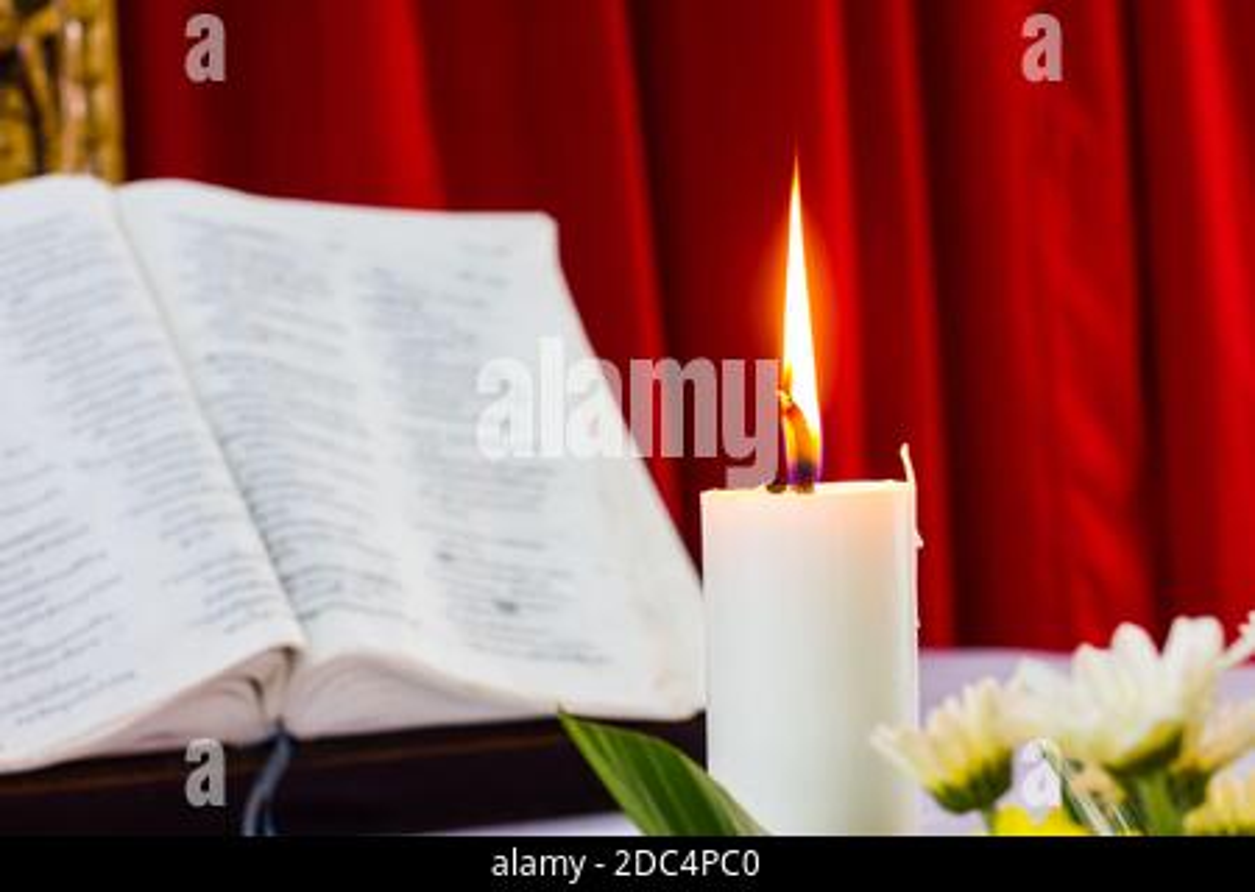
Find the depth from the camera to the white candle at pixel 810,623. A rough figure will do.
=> 68 cm
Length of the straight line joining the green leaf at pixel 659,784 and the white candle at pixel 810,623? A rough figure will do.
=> 11 cm
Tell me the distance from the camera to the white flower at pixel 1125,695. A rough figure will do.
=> 52 cm
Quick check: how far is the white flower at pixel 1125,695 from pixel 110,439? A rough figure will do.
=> 56 cm
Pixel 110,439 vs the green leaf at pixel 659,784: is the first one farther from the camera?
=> Yes
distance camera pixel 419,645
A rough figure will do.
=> 97 cm
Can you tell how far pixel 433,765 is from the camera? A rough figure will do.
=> 96 cm
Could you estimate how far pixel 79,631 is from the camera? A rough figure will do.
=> 94 cm
